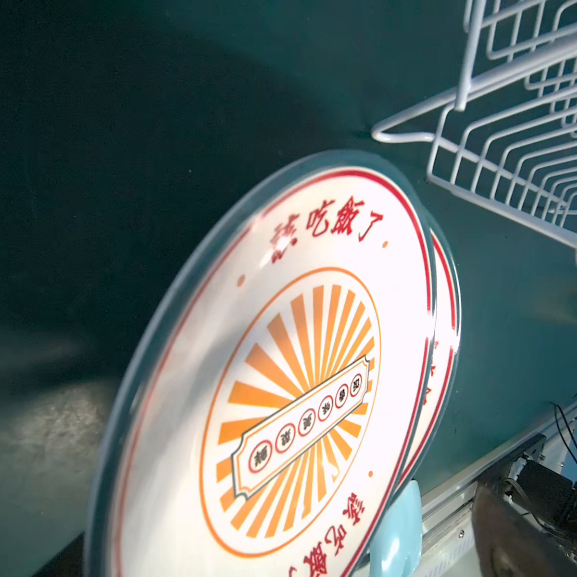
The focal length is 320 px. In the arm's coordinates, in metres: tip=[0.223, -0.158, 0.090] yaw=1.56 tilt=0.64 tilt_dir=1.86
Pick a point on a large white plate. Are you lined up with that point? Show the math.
Large white plate: pixel (269, 405)
Going straight down, the gripper lands at: (245, 437)
Offset right in the image: about 0.013 m
Offset up in the image: about 0.007 m
Image right, in the arm's axes = (cos(yaw), sin(yaw)) = (cos(1.56), sin(1.56)) = (0.011, 1.000)
Image up, in the arm's axes = (-sin(yaw), cos(yaw)) = (-1.000, 0.011)
Move = offset right * image right + offset up * image up = 0.013 * (0.011, 1.000) + 0.007 * (-1.000, 0.011) = (-0.007, 0.013) m
New position = tip + move = (0.223, -0.158) + (-0.007, 0.013) = (0.216, -0.145) m
Length of the move = sqrt((-0.007)^2 + 0.013^2) = 0.015 m
Lined up (within 0.02 m)? 0.015 < 0.02, so yes
